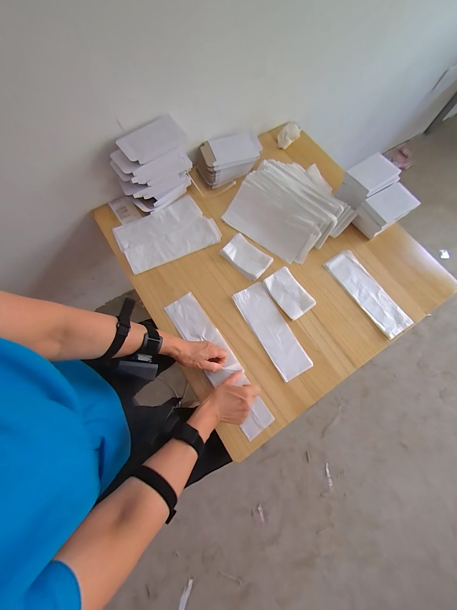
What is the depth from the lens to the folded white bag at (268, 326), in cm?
56.1
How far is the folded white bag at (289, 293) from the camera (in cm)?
58.5
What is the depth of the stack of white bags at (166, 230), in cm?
63.1
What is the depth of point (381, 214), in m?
0.580
